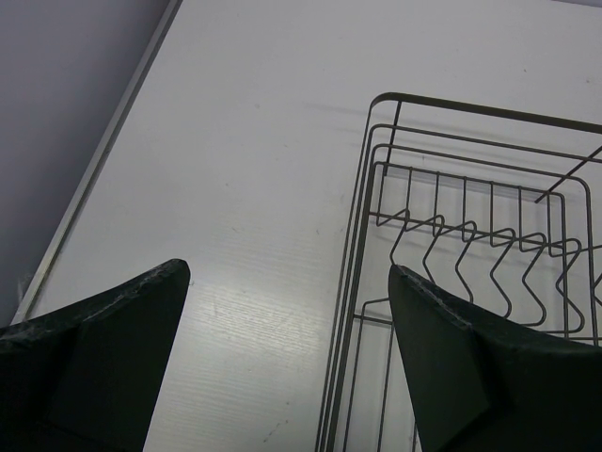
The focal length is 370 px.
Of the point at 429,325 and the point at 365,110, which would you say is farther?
the point at 365,110

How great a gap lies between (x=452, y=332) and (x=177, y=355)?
12.74 inches

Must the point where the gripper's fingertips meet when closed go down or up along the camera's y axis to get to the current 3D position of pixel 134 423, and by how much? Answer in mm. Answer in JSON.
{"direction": "down", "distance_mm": 39}

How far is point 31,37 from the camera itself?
36.6 cm

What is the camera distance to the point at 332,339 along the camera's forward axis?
0.359 meters

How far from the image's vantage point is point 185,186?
420 millimetres

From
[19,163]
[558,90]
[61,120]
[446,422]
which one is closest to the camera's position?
[446,422]

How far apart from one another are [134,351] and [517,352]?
3.76 inches

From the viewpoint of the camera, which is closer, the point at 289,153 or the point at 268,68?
the point at 289,153

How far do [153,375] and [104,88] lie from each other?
1.551 feet

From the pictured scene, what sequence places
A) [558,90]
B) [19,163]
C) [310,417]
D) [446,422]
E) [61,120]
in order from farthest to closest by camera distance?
[558,90] > [61,120] > [19,163] > [310,417] > [446,422]

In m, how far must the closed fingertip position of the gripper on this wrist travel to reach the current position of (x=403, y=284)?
0.047

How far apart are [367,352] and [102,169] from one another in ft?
1.193

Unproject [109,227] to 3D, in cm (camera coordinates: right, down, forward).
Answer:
(-20.9, -0.2, 40.2)

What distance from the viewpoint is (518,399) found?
61 mm

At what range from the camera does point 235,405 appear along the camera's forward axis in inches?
13.30

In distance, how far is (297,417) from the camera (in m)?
0.334

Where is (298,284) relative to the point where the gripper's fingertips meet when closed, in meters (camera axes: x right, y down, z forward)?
(0.004, 0.040, 0.230)

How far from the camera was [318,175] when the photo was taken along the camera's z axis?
0.425 metres

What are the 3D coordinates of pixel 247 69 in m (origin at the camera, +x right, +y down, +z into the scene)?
(-0.070, -0.210, 0.483)

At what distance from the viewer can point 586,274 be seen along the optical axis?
0.382 metres

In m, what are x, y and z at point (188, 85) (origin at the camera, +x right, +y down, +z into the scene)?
(-0.145, -0.185, 0.473)

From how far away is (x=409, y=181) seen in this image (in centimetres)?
42.1

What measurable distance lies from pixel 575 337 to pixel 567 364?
397mm

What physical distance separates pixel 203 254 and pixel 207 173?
98mm

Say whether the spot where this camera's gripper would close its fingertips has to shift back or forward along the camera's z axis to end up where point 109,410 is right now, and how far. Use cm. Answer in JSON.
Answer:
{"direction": "back", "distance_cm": 5.8}

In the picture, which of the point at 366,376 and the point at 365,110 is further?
the point at 365,110
